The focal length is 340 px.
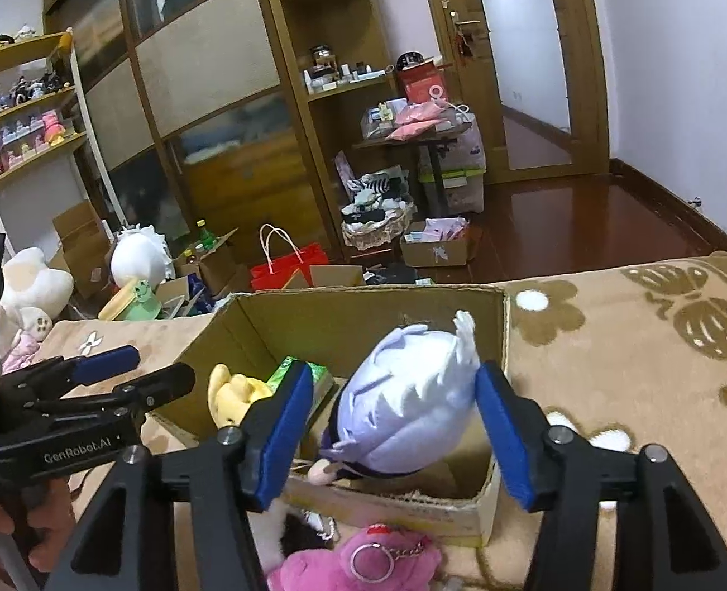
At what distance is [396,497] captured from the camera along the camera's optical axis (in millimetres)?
127

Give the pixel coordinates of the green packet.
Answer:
[320, 375]

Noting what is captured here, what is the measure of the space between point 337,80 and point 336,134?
9.39 inches

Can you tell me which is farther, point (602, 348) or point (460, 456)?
point (602, 348)

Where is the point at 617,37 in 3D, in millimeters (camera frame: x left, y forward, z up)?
(-1264, 1006, 1313)

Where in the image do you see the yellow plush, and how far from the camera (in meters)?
(234,395), 0.243 meters

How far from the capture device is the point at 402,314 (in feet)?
0.831

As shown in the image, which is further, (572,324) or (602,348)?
(572,324)

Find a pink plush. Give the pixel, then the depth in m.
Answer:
[351,573], 0.147 m

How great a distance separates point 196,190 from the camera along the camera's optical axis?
1434mm

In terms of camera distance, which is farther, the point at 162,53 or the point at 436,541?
the point at 162,53

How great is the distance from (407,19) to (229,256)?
1384mm

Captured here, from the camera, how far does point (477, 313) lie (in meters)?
0.228

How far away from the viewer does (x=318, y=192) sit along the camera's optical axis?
129.4 cm

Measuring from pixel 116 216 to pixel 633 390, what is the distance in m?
1.982

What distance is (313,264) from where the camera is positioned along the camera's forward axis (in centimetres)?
94.1

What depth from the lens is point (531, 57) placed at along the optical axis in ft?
4.318

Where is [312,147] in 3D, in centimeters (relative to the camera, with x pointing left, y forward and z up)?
(19.4, 117.9, 54.1)

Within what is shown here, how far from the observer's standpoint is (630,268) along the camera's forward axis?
0.322 m

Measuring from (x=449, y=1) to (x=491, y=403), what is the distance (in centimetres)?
186.3
